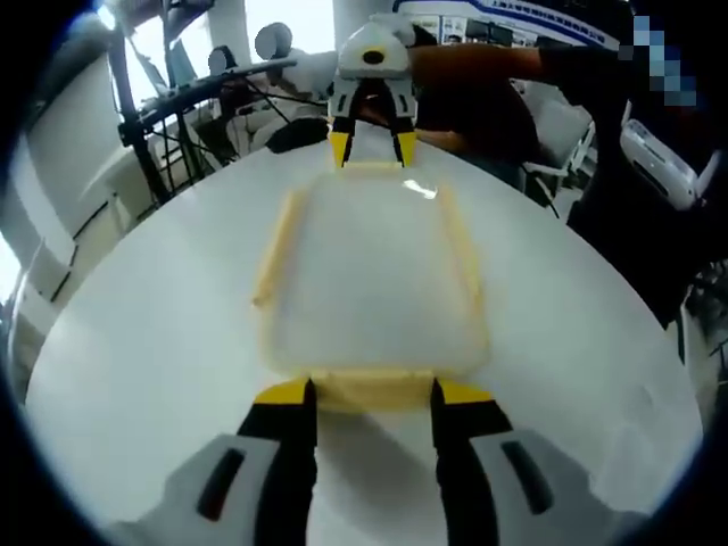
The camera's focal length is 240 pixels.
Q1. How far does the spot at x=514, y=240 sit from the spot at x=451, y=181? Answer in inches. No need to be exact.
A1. 4 inches

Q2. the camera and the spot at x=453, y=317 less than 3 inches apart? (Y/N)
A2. N

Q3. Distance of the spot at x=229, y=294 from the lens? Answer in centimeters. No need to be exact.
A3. 16 centimeters

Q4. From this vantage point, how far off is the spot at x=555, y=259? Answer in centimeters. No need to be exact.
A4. 18 centimeters

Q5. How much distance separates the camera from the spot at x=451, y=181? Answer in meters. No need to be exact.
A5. 0.24 meters

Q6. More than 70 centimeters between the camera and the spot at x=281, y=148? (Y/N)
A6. N

